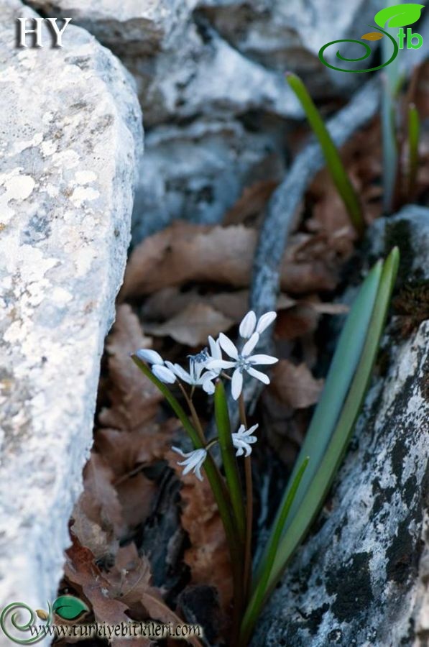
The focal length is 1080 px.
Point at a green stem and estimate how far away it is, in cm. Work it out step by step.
Location: (247, 505)
Edge pixels: (241, 393), (247, 594)
Size in pixels = sqrt((247 - 241)^2 + (594 - 393)^2) = 201 px
Physical size ≈ 7.2 cm
Distance = focal length * physical size / size in pixels = 1080 * 7.2 / 201 = 38.7 cm
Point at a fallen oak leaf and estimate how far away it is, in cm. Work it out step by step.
Location: (214, 260)
Edge pixels: (130, 258), (333, 267)
Size in pixels = sqrt((333 - 130)^2 + (267 - 258)^2) = 203 px
Physical size ≈ 9.3 cm
Distance = focal length * physical size / size in pixels = 1080 * 9.3 / 203 = 49.5 cm
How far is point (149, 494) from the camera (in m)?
0.437
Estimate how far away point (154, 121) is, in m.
0.504
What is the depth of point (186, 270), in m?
0.503
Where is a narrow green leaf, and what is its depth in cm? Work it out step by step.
Location: (340, 428)
Edge pixels: (271, 586), (397, 250)
Size in pixels = sqrt((397 - 271)^2 + (586 - 250)^2) = 359 px
Physical size ≈ 13.2 cm
Distance = focal length * physical size / size in pixels = 1080 * 13.2 / 359 = 39.7 cm
